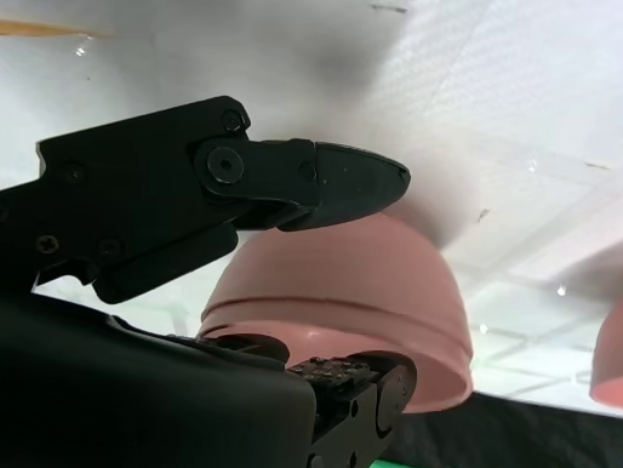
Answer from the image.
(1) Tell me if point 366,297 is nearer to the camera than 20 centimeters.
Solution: Yes
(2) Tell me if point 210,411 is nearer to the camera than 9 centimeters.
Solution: Yes
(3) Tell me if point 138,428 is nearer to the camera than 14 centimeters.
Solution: Yes
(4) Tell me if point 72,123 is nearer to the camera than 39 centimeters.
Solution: Yes
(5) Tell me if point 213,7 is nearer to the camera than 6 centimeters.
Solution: No
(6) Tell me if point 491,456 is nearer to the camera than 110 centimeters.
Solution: Yes
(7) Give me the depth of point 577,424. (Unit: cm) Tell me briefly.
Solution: 71 centimeters or so.
